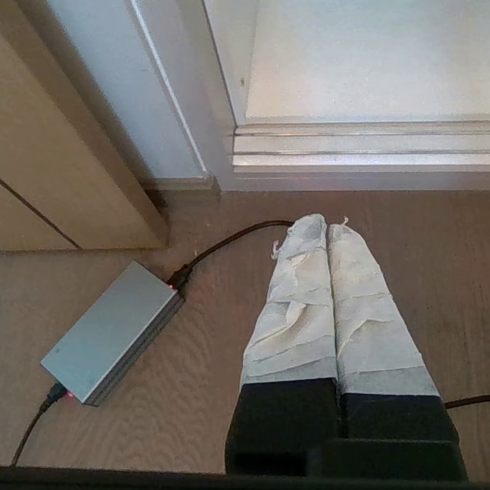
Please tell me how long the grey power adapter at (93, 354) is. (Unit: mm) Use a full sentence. The overall length of the grey power adapter at (93, 354) works out to 204 mm.
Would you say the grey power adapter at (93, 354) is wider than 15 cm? no
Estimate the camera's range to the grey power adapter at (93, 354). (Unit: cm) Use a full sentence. Seen from the camera, the grey power adapter at (93, 354) lies at a depth of 66.1 cm.
